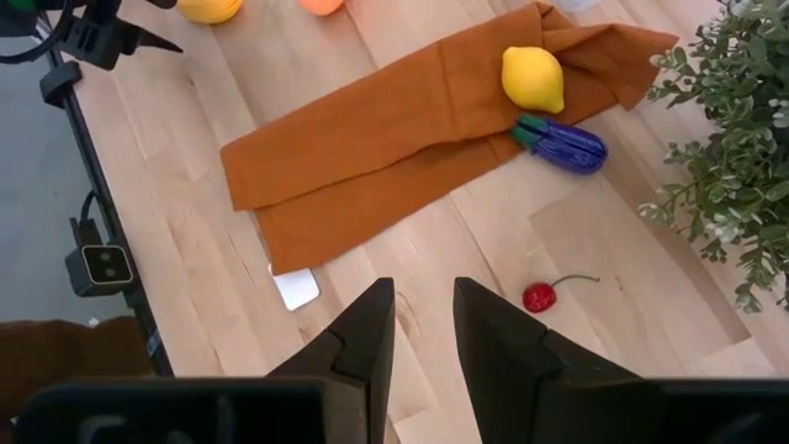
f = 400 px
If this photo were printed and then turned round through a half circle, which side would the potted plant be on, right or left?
left
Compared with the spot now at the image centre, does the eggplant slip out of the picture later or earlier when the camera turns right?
later
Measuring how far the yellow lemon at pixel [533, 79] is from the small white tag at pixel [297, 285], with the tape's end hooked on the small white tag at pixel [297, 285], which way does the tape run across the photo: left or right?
right
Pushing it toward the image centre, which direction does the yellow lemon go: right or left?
left
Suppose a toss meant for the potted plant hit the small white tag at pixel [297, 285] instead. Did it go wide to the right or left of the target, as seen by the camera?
left
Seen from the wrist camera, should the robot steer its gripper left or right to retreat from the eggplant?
left
